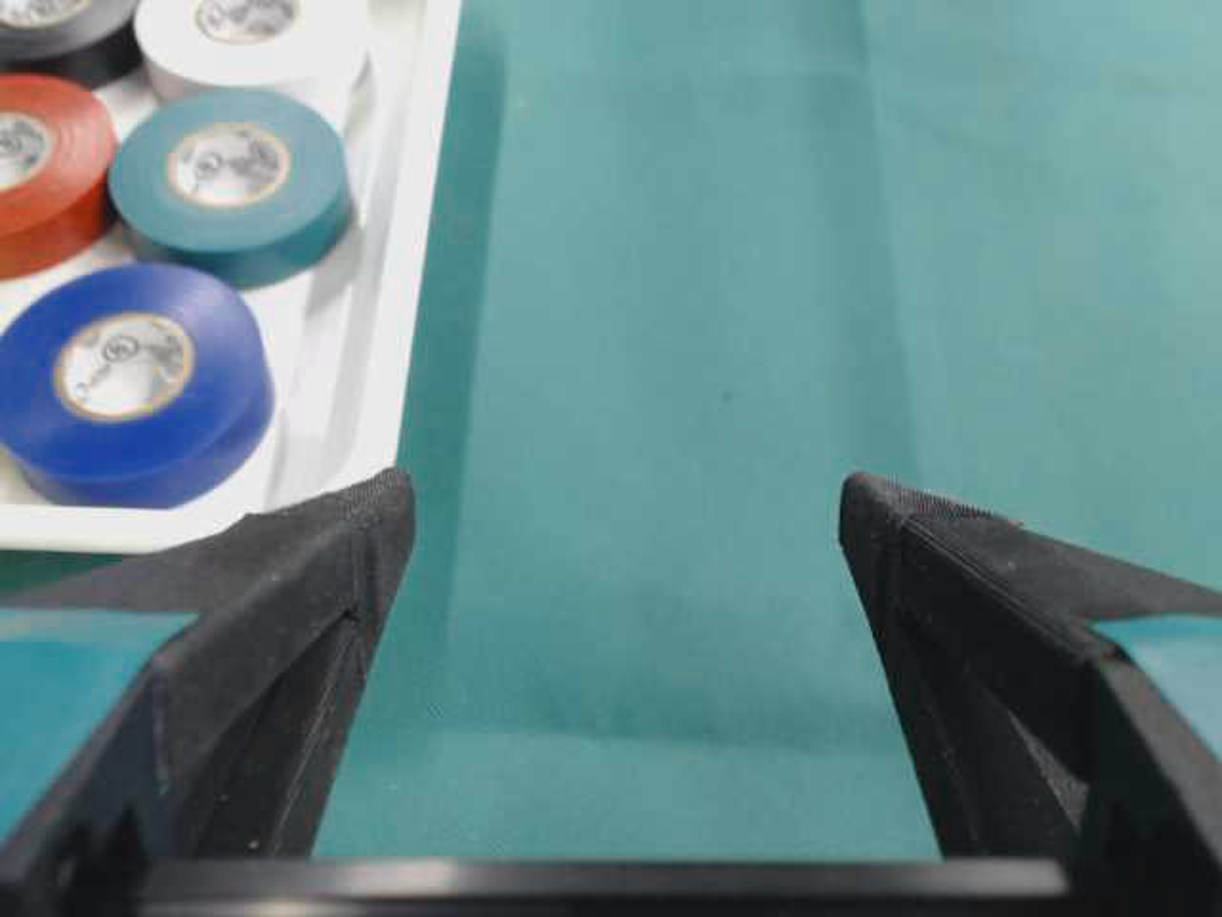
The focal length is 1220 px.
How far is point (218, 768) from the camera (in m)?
0.128
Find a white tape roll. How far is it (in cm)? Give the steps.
Position in the image: (302, 48)
Endpoints: (147, 64), (363, 64)
Apparent size = 363 − 147 = 216 px
Real size ≈ 7.2 cm
Distance = focal length × real size / apparent size = 1220 × 7.2 / 216 = 40.7 cm
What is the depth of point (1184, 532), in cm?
34.1
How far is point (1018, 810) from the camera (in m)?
0.124
